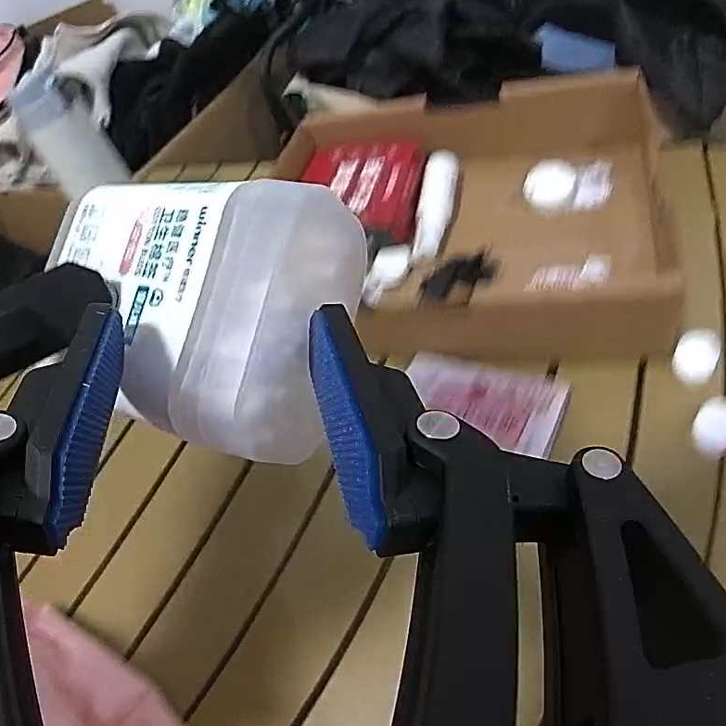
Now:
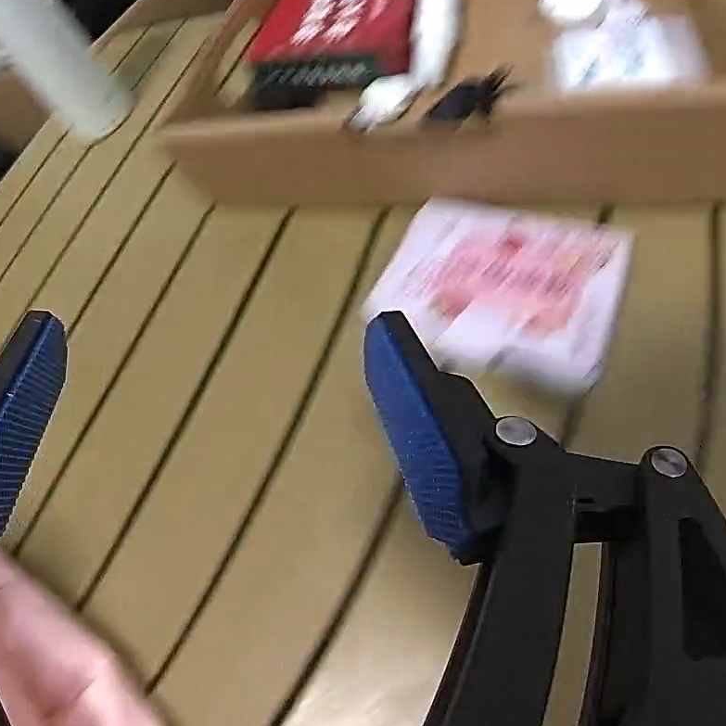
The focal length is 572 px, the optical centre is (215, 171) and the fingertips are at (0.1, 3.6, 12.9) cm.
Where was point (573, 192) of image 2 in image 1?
[529, 352]
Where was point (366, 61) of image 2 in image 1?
[378, 233]
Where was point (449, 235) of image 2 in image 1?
[431, 385]
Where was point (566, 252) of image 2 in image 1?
[519, 398]
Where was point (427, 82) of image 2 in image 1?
[425, 255]
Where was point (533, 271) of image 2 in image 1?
[490, 412]
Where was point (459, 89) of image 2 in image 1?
[450, 264]
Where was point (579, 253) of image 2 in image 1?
[528, 399]
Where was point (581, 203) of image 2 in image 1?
[537, 358]
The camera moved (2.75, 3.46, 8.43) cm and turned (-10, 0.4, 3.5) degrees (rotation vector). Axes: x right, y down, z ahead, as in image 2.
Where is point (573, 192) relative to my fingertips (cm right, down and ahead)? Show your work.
Same point in image 1: (529, 352)
Lens distortion: too large to triangulate
Depth ≈ 22.1 cm
Right of the camera ≈ 16.1 cm
Down from the camera ≈ 1.0 cm
Offset = (right, down, depth) - fingertips = (16.1, 1.0, 22.1) - (0.1, 3.6, 12.9) = (16.0, -2.6, 9.2) cm
Between the fingers? no
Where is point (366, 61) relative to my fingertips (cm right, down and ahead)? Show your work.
Same point in image 1: (378, 233)
Lens distortion: too large to triangulate
Depth ≈ 33.6 cm
Right of the camera ≈ 9.2 cm
Down from the camera ≈ -6.7 cm
Offset = (right, down, depth) - fingertips = (9.2, -6.7, 33.6) - (0.1, 3.6, 12.9) = (9.1, -10.3, 20.7) cm
Between the fingers? no
